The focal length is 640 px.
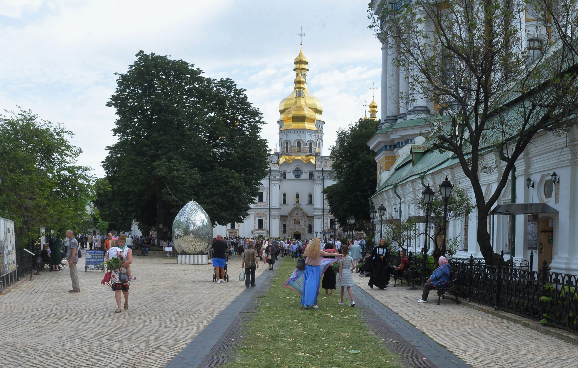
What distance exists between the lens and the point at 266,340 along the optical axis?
30.4 ft

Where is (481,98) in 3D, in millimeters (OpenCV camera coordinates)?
(4976, -2203, 16469)

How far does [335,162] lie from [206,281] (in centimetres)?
3487

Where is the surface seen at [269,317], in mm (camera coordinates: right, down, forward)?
(-365, 2525, 12039)

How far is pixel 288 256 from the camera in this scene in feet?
189

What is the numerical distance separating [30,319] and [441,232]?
18.0 m

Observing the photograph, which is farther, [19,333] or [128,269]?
[128,269]

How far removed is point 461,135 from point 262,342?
8.26m

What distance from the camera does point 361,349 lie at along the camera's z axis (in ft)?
28.4

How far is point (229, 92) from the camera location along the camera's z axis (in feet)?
152

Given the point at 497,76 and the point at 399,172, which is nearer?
the point at 497,76

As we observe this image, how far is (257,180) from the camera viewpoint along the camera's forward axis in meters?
45.6

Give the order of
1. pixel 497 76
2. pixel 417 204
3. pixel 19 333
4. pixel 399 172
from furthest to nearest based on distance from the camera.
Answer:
pixel 399 172, pixel 417 204, pixel 497 76, pixel 19 333

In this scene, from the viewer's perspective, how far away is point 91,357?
779 centimetres

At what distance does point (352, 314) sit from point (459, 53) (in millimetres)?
6240

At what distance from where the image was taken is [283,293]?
678 inches

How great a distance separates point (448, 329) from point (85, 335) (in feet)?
19.0

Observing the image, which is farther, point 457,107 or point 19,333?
point 457,107

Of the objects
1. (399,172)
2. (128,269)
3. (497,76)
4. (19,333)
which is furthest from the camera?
(399,172)

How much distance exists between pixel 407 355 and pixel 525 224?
10.4 metres

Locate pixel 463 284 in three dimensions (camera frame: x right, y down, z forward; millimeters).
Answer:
(4103, 2368, 14930)

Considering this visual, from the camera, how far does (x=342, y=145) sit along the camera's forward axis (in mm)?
54219

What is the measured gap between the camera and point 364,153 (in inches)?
2098
